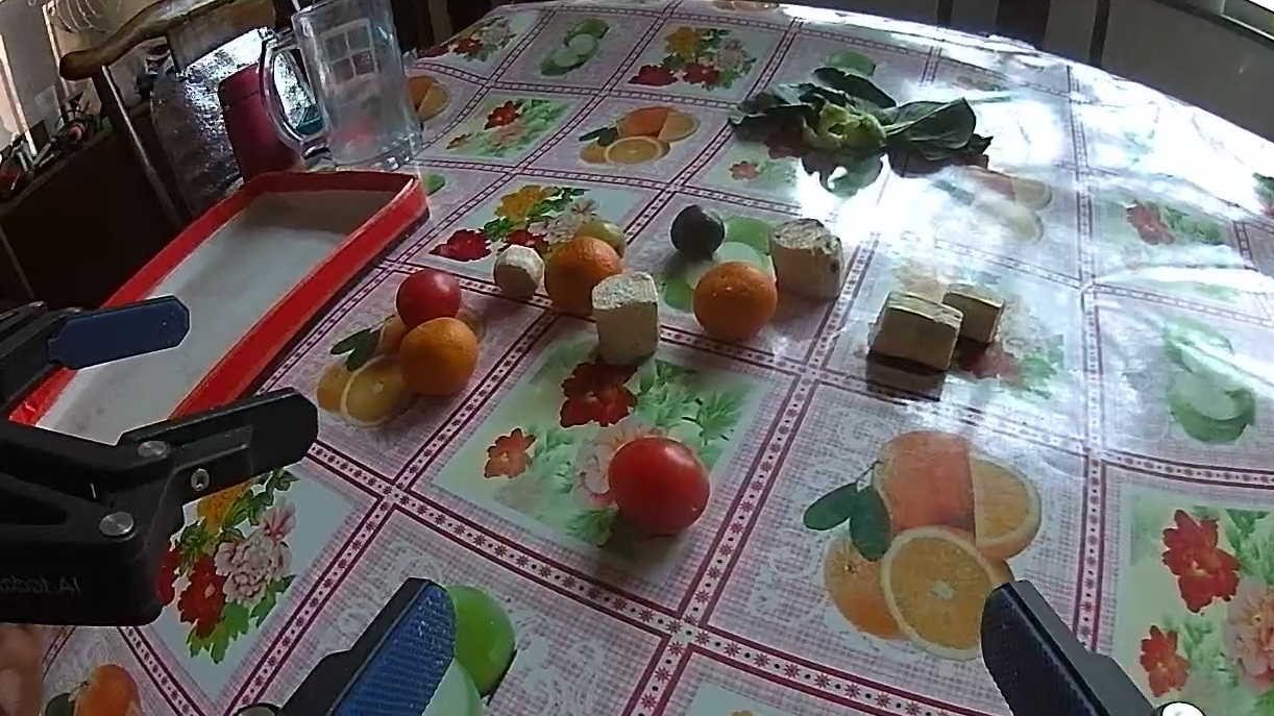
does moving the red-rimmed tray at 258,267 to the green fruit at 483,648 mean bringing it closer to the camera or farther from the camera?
closer
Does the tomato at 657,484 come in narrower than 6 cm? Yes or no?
Yes.
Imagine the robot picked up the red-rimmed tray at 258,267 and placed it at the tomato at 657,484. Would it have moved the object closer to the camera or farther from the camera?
closer
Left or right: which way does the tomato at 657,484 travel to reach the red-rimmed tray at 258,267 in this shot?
left
